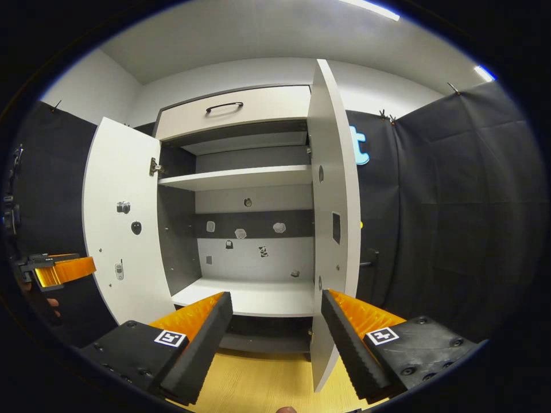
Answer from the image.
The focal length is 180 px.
What distance is the shoe cabinet at (245, 109) from the camera at, in centimeters? A rough figure will do. Don't use digits.
thirty-five centimetres
Can you tell how far the spot at (372, 308) is from the camera, in centimeters? A rough figure will do. Don't use digits.
eight centimetres
Where along the depth axis is the spot at (193, 170), counting from the camera, in centimeters? A rough figure will do. Don't use digits.
fifty-nine centimetres
